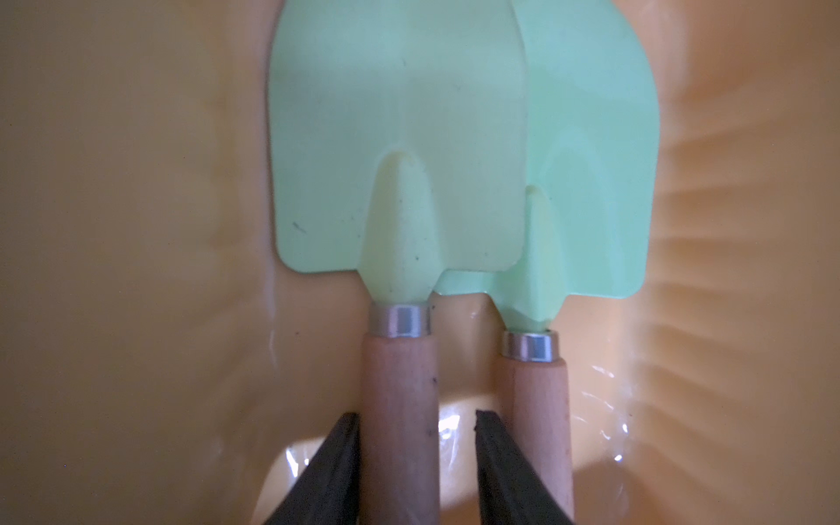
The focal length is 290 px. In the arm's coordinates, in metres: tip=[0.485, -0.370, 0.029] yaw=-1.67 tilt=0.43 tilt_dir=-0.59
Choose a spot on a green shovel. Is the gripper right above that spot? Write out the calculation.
Green shovel: at (400, 113)
Spot straight below the gripper: (418, 427)
Gap right in the picture ~ -0.004 m
Gap up in the picture ~ 0.091 m
Picture right, in the arm's axes = (cos(yaw), sin(yaw)) = (cos(-1.67), sin(-1.67)) = (-0.099, -0.995)
Picture up, in the arm's axes = (-sin(yaw), cos(yaw)) = (0.995, -0.099)
Move = gap right * picture right + gap up * picture up = -0.004 * (-0.099, -0.995) + 0.091 * (0.995, -0.099) = (0.091, -0.005) m
New position = tip + move = (0.485, -0.370) + (0.091, -0.005) = (0.576, -0.375) m
Length of the move = sqrt(0.091**2 + (-0.005)**2) = 0.091 m
Lined up (within 0.02 m)? 0.091 >= 0.02, so no
